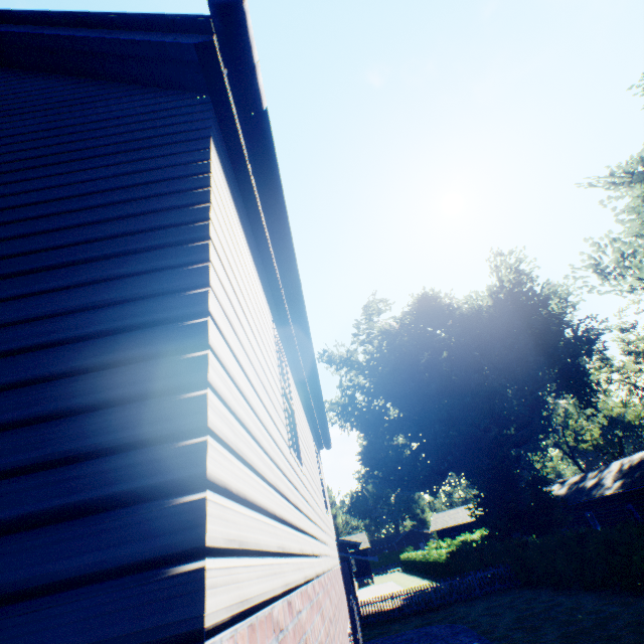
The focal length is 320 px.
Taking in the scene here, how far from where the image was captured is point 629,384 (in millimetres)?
46062

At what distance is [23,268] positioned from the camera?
5.34ft

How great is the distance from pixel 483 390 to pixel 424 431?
7.25 meters

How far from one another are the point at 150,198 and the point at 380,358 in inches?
1276

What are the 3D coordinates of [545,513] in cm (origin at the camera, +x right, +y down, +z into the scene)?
(1889, 1618, 2717)

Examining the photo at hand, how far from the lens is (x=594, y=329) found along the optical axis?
2506 cm

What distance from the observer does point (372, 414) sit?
3725 centimetres

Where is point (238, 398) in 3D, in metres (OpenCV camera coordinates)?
(-0.40, 0.37, 1.55)

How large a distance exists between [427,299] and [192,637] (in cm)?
3518

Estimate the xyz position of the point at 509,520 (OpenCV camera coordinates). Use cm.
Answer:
(1608, 1703, 2759)

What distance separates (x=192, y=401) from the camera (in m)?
1.12

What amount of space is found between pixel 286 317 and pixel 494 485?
111 feet

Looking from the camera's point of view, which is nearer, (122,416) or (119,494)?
(119,494)

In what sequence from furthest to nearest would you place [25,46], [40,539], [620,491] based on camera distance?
[620,491] → [25,46] → [40,539]

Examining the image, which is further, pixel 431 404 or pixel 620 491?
pixel 431 404

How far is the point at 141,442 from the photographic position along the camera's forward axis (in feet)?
3.45

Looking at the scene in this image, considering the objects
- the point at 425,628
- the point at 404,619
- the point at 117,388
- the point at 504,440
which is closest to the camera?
the point at 117,388

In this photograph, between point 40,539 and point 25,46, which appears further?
point 25,46

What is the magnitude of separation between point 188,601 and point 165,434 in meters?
0.46

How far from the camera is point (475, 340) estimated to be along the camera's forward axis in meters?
31.1

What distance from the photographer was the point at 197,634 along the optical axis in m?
0.77

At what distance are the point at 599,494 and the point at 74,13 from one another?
36.3 meters

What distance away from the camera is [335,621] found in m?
4.01
